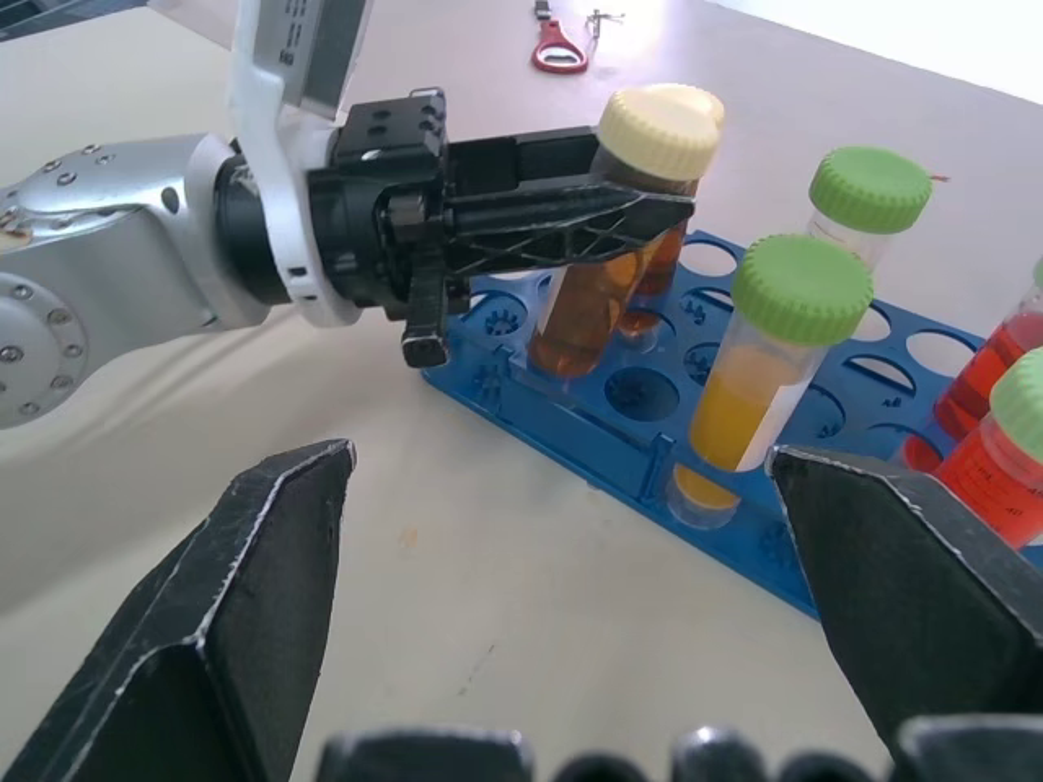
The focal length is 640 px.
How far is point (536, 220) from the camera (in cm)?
19.0
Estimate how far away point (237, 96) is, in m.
0.17
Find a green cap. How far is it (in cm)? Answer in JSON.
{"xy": [867, 188], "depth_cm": 20.1}
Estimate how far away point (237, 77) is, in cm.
16.3
